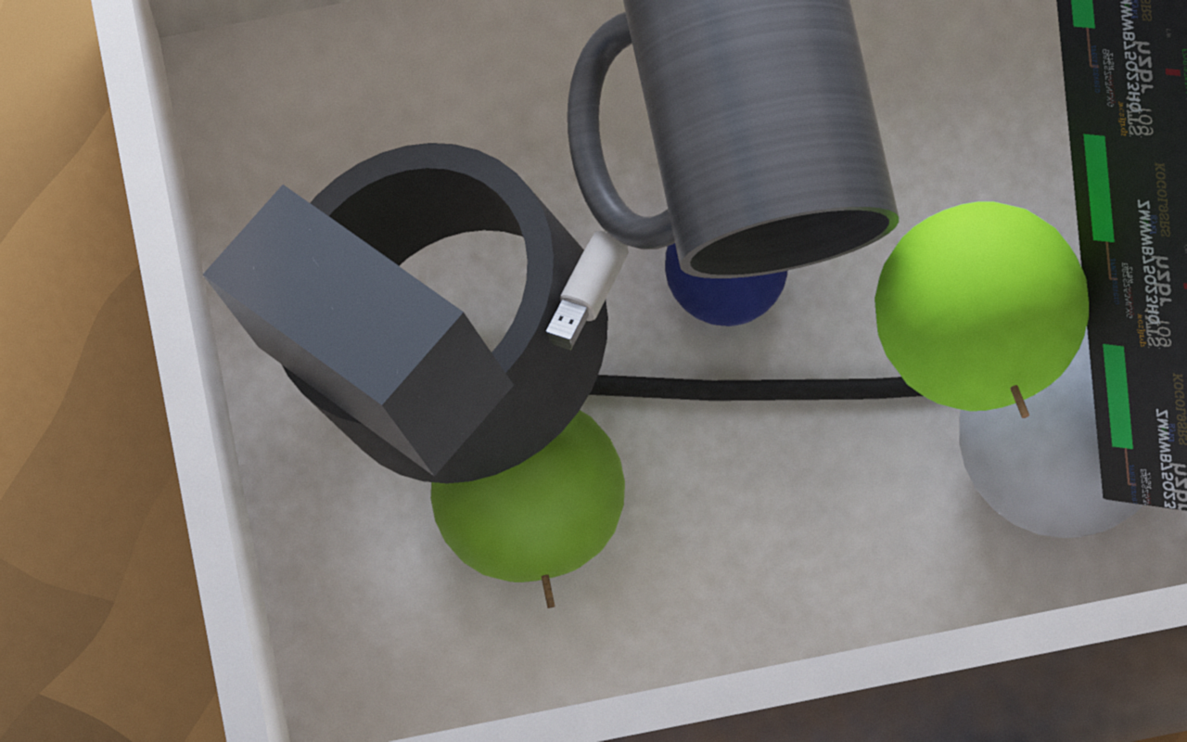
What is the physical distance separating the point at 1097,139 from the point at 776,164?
0.323 ft

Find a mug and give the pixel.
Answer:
[741, 134]

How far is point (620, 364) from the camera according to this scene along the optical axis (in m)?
1.649

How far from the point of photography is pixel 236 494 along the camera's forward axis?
157.5cm

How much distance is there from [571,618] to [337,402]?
0.421ft

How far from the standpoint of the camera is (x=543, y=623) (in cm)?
162.7

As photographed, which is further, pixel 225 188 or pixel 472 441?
pixel 225 188

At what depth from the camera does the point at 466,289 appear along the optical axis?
1656 mm

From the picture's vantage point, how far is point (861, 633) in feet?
5.331

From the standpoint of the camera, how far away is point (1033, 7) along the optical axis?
1.678 metres

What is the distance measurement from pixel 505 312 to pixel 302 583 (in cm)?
10.9

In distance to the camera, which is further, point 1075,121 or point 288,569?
point 288,569

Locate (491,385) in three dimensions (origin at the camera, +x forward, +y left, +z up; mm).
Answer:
(1524, 30, -4)

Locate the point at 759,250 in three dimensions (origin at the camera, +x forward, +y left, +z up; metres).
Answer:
(1.538, -0.050, 0.036)

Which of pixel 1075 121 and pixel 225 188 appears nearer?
pixel 1075 121

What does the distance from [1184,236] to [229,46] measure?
34.5 cm

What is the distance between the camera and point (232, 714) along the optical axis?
1.451m

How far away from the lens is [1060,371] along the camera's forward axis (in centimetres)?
152.0
